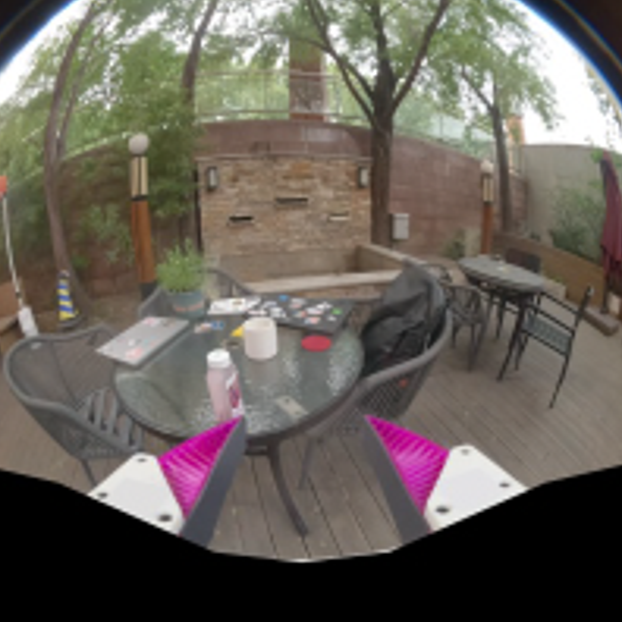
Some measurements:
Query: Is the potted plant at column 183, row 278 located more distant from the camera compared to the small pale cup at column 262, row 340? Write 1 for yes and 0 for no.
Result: 1
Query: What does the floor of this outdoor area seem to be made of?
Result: It seems to be made of wooden or wood-look planks.
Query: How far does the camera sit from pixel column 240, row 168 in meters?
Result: 3.38 meters.
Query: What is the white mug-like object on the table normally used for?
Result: It is normally used for holding a drink.
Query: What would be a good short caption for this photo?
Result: Gripper facing a cluttered patio table
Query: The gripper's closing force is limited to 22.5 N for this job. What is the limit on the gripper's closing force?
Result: 22.5 N
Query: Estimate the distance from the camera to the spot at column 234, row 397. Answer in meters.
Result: 0.43 meters.
